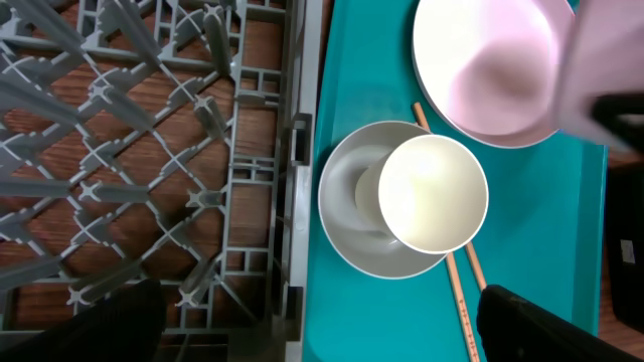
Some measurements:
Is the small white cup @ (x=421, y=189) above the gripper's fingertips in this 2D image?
yes
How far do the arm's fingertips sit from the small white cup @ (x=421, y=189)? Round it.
approximately 6 in
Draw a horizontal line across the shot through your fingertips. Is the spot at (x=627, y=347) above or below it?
below
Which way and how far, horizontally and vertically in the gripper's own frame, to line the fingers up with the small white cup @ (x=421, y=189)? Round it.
right by 3 in and down by 1 in
